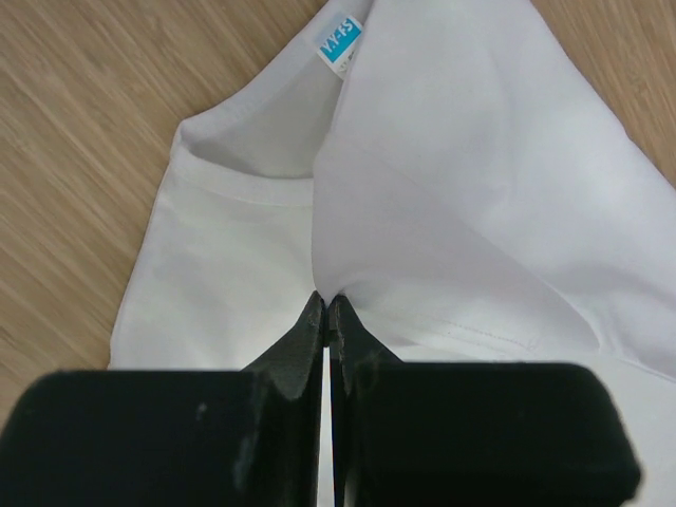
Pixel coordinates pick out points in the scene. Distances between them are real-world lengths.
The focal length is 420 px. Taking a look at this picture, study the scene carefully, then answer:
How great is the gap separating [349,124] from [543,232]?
0.13 metres

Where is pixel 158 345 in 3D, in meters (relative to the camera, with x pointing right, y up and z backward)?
(-0.106, -0.053, -0.242)

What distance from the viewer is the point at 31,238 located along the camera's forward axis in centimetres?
21.7

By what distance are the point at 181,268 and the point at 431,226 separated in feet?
0.47

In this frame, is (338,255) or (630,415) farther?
(630,415)

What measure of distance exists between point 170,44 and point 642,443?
1.342 feet

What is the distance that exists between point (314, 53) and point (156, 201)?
4.44 inches

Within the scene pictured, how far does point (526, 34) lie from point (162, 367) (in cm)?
27.6

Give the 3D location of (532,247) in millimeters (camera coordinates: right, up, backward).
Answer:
(116, 5, -248)

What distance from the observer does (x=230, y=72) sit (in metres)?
0.21

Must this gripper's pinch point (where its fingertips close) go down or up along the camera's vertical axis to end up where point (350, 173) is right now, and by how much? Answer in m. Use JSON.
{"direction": "up", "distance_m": 0.062}

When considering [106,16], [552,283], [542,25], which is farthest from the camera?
[552,283]

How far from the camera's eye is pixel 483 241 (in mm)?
242

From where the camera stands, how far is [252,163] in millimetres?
221

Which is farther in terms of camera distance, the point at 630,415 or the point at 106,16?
the point at 630,415

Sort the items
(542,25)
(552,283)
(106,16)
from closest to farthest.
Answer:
1. (106,16)
2. (542,25)
3. (552,283)

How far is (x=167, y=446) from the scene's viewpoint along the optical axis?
0.099ft

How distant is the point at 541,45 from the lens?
0.22 meters

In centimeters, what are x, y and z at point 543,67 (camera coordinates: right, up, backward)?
(11.1, 10.3, -22.3)

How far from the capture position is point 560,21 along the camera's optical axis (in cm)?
22.3

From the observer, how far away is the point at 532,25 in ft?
0.71

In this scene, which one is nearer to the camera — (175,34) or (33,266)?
(175,34)

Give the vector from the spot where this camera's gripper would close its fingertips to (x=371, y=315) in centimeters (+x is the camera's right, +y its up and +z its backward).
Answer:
(2.1, -1.4, -7.6)

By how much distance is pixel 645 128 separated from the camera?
9.72 inches

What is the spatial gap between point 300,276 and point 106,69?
14.4 cm

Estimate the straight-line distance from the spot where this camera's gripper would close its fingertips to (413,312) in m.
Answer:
0.10

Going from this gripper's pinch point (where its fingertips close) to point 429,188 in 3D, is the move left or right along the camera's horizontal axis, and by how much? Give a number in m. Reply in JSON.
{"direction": "right", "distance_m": 0.054}
